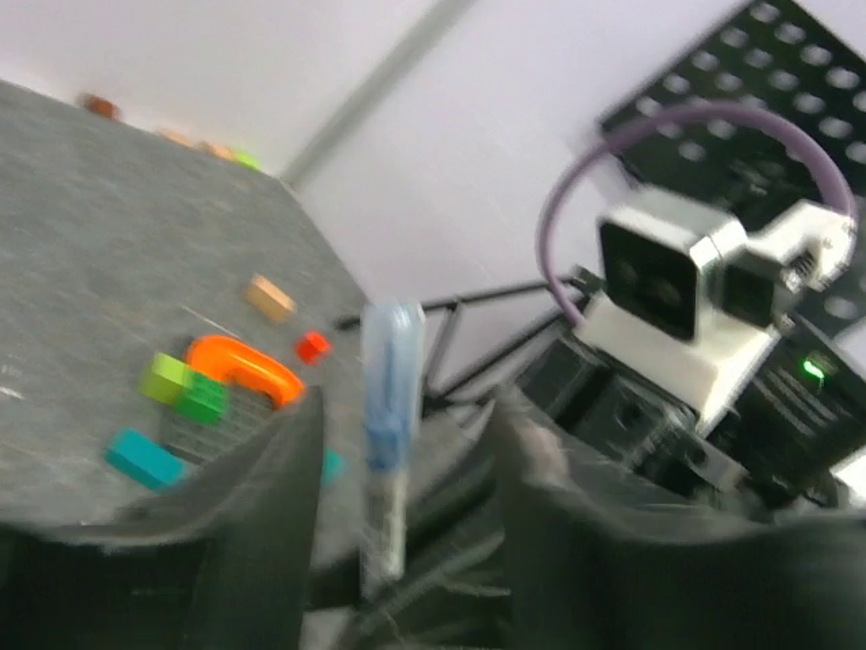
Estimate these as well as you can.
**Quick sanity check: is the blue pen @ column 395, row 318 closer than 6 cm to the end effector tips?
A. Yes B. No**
A. Yes

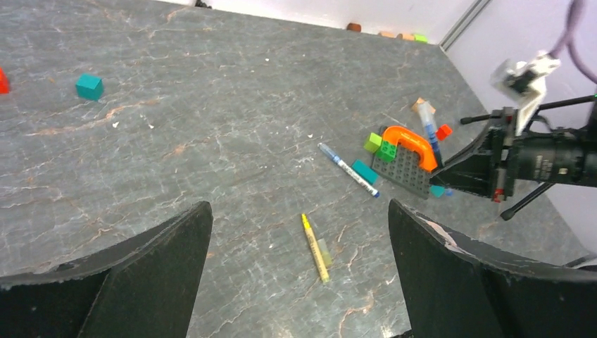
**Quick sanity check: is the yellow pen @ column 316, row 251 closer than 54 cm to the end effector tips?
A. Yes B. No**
A. Yes

